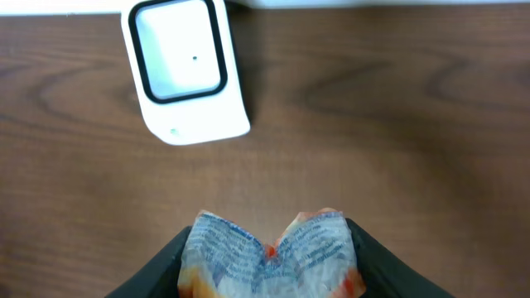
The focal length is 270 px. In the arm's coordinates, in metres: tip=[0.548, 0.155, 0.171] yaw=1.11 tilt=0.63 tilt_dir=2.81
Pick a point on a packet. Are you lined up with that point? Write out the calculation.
Packet: at (233, 268)
Spot straight below the gripper: (262, 246)
Gap right in the image ≈ -0.005 m
Gap up in the image ≈ -0.003 m
Image right, in the arm's axes = (cos(yaw), sin(yaw)) = (cos(1.11), sin(1.11)) = (0.445, 0.896)
Image up, in the arm's axes = (-sin(yaw), cos(yaw)) = (-0.896, 0.445)
Move = gap right * image right + gap up * image up = -0.005 * (0.445, 0.896) + (-0.003) * (-0.896, 0.445) = (0.000, -0.006) m
Target = tip + move = (0.548, 0.155) + (0.000, -0.006) = (0.548, 0.149) m
Length of the move = sqrt(0.000^2 + (-0.006)^2) = 0.006 m
Lined up (within 0.02 m)? 0.006 < 0.02, so yes
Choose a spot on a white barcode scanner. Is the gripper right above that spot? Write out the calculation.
White barcode scanner: at (175, 29)
Spot straight below the gripper: (262, 246)
Gap right in the image ≈ -0.080 m
Gap up in the image ≈ 0.150 m
Image right, in the arm's axes = (cos(yaw), sin(yaw)) = (cos(1.11), sin(1.11)) = (0.445, 0.896)
Image up, in the arm's axes = (-sin(yaw), cos(yaw)) = (-0.896, 0.445)
Move = gap right * image right + gap up * image up = -0.080 * (0.445, 0.896) + 0.150 * (-0.896, 0.445) = (-0.170, -0.005) m
Target = tip + move = (0.548, 0.155) + (-0.170, -0.005) = (0.378, 0.150) m
Length of the move = sqrt((-0.170)^2 + (-0.005)^2) = 0.170 m
Lined up (within 0.02 m)? 0.170 >= 0.02, so no
